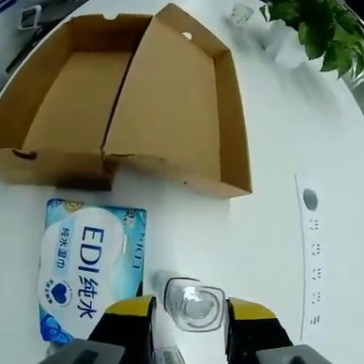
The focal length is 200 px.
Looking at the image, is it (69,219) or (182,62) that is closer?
(69,219)

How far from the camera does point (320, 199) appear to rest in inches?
11.91

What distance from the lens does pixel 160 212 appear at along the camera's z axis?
0.23 metres

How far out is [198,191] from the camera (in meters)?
0.25

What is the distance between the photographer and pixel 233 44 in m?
0.42

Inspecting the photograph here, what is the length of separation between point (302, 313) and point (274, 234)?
0.15 m

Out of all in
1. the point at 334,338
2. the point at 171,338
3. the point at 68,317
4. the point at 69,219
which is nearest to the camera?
the point at 68,317

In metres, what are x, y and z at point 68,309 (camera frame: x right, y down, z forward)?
(-0.090, 0.094, 0.110)

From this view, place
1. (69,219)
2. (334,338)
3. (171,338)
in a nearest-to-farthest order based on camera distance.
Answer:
1. (69,219)
2. (171,338)
3. (334,338)

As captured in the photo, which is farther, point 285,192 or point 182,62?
point 285,192

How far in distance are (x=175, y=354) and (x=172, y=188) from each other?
194mm

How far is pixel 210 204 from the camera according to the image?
0.804 feet

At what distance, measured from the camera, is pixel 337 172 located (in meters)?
0.35

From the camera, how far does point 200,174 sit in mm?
166

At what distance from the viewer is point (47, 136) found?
224 mm

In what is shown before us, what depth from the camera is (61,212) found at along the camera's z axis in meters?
0.15

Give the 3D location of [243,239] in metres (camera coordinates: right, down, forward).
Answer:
(0.079, 0.073, 0.239)

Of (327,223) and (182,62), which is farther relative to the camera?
(327,223)

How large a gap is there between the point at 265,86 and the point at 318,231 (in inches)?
12.50

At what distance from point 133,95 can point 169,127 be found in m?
0.05

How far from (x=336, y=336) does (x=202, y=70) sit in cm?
56.5

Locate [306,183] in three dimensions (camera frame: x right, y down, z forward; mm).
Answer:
(220, -3, 304)

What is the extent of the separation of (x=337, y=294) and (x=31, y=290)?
49.1 cm
